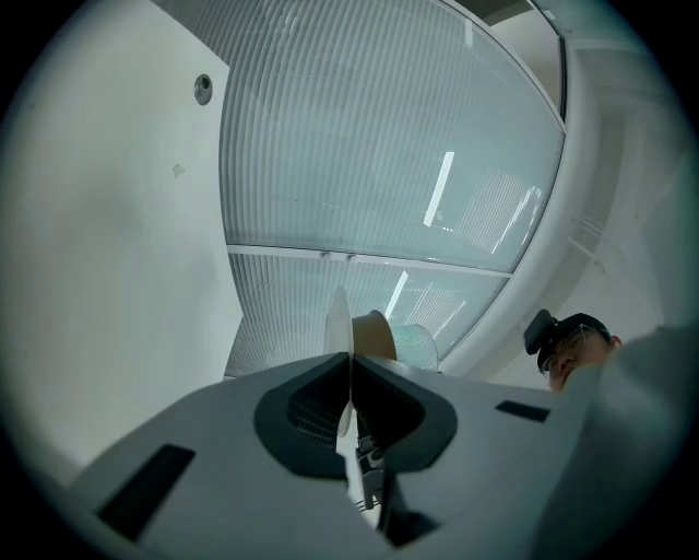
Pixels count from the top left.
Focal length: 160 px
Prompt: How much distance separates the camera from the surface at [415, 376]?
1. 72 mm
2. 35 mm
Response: 1.

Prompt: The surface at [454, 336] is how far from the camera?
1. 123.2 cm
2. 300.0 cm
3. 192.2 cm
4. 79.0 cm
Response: 1.

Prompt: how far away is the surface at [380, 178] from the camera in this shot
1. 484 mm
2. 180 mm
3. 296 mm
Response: 1.

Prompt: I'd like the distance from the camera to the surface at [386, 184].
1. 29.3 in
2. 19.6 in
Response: 2.

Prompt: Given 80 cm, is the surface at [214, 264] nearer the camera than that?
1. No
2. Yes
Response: 2.

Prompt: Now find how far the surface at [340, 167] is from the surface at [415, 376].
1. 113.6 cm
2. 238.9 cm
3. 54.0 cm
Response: 3.

